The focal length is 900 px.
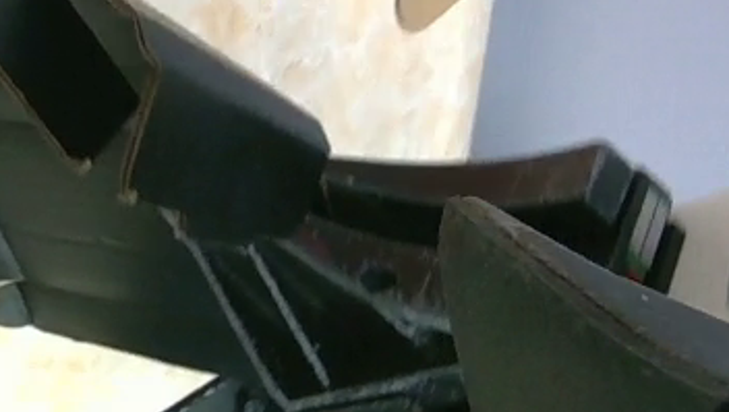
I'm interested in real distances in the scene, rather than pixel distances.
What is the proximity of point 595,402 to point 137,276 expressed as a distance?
20.1 centimetres

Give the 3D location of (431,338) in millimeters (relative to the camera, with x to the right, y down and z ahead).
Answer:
(14, 30, 220)

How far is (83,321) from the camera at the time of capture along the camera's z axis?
1.033 ft

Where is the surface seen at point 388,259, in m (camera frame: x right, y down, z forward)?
(0.005, 0.012, 0.221)

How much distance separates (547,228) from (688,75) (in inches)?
23.99

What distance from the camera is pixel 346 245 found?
8.93 inches

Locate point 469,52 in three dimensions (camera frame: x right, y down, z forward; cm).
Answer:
(8.2, -12.7, 75.6)

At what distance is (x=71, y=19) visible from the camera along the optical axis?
16.7 centimetres

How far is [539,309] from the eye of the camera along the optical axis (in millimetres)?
116

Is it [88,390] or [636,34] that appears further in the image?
[636,34]

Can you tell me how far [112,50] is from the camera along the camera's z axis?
0.173 metres

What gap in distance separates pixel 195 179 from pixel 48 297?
0.163m

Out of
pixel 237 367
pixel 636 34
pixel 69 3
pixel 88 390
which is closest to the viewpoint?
pixel 69 3

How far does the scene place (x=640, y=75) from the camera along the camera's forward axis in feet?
2.613

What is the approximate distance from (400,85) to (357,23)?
0.305 feet

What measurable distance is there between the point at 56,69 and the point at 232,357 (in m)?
0.127

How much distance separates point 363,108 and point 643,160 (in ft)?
1.034

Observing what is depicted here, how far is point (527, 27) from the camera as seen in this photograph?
825mm

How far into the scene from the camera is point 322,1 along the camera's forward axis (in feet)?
1.692

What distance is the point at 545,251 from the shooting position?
0.130m

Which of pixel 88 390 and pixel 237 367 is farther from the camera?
pixel 88 390

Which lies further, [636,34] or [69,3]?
[636,34]

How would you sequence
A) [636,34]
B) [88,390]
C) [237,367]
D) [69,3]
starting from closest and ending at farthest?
[69,3]
[237,367]
[88,390]
[636,34]
